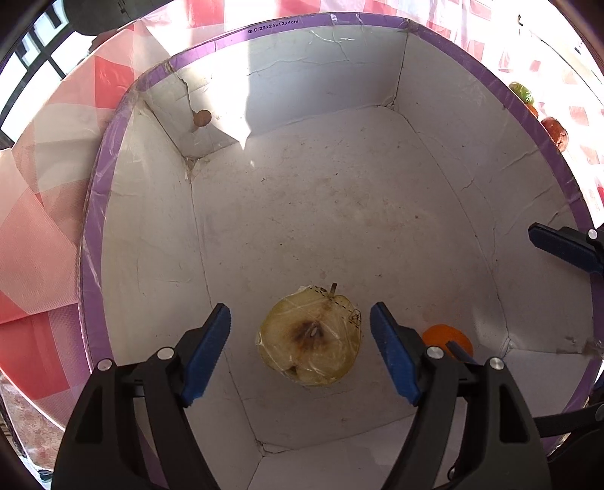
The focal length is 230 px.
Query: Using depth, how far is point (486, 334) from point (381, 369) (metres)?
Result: 0.101 meters
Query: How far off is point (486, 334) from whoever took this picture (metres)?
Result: 0.142 meters
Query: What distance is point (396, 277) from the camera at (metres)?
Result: 0.167 meters
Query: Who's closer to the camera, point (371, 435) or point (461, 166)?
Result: point (371, 435)
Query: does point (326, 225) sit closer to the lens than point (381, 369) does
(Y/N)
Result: N
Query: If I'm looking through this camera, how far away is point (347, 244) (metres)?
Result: 0.178 meters
